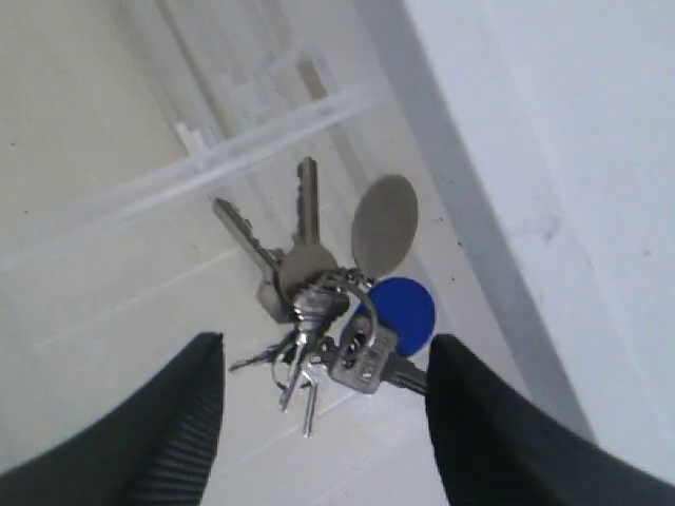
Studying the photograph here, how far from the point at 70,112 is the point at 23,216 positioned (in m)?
0.063

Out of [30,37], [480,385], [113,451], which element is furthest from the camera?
[30,37]

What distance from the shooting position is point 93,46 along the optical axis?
30.3 cm

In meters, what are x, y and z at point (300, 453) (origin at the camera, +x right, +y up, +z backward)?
(-0.024, -0.147, -0.344)

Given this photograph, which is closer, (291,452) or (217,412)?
(217,412)

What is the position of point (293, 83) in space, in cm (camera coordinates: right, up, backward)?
(-2.8, 9.8, -34.9)

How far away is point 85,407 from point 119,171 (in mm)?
135

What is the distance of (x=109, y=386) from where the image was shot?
0.986 ft

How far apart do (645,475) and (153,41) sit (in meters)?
0.323

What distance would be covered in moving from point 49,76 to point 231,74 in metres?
0.103

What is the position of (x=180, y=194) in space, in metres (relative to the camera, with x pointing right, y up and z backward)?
(-0.095, 0.022, -0.320)

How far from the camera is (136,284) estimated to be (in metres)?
0.308

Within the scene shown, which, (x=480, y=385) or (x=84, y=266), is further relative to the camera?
(x=84, y=266)

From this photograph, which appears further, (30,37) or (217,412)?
(30,37)

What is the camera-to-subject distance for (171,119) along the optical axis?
31.9 cm

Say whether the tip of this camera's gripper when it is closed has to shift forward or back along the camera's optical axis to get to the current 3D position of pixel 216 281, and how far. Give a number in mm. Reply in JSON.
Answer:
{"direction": "forward", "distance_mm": 207}

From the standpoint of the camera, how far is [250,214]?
1.105ft

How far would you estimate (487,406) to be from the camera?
0.086m

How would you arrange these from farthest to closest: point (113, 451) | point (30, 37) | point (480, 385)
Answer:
point (30, 37)
point (480, 385)
point (113, 451)

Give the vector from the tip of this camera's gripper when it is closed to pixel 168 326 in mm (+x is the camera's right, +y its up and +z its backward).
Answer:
(-100, -26, -194)

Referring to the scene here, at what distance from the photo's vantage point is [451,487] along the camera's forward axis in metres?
0.101

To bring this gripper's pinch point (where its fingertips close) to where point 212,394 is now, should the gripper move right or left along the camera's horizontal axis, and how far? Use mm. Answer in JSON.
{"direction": "left", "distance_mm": 24}

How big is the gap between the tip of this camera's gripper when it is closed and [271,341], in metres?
0.227

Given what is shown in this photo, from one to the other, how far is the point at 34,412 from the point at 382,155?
0.870ft

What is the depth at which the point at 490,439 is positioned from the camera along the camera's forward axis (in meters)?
0.082

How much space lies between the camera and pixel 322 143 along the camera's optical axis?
1.173 feet

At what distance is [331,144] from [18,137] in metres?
0.186
